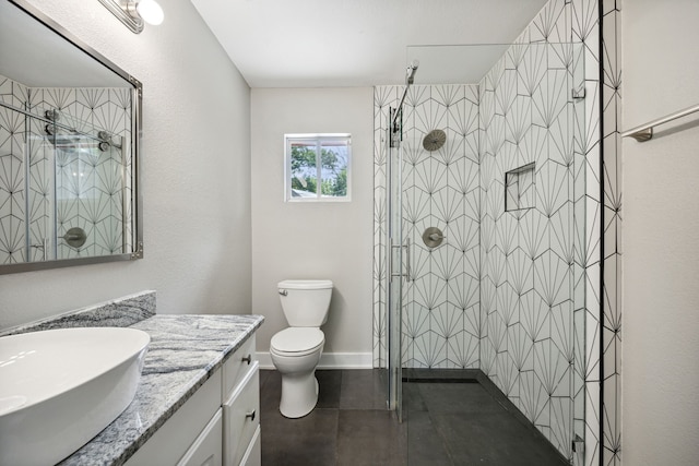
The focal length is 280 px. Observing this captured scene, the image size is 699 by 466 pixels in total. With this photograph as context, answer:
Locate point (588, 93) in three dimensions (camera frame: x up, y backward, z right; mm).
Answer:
(642, -1306, 1095)

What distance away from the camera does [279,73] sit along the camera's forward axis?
7.48 ft

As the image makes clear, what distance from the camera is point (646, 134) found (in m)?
1.11

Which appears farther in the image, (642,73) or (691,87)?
(642,73)

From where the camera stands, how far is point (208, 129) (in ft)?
5.74

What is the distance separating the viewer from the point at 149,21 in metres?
1.12

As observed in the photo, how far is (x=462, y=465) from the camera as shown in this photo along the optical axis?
140 cm

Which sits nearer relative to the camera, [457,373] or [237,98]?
[457,373]

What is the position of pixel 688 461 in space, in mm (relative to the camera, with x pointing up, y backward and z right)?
(-801, -999, 1190)

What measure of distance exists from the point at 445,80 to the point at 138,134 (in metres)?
1.59

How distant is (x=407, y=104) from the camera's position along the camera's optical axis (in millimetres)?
1711

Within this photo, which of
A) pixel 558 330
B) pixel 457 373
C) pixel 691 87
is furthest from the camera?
pixel 457 373

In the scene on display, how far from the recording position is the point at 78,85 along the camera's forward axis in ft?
2.99

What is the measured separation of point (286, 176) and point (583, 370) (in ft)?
7.77

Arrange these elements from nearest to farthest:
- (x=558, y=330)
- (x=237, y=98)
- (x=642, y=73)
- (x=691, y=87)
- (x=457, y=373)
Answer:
(x=691, y=87)
(x=642, y=73)
(x=558, y=330)
(x=457, y=373)
(x=237, y=98)

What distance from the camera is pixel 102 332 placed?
2.35 feet

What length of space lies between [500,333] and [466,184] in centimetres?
89

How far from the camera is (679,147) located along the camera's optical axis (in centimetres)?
101

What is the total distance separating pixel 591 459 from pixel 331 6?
2611 millimetres

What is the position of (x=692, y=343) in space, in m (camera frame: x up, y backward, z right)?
(-0.38, -0.98, 1.19)

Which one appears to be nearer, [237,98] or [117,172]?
[117,172]

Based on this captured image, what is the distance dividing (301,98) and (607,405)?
9.15 ft

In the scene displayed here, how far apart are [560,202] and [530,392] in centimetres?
102
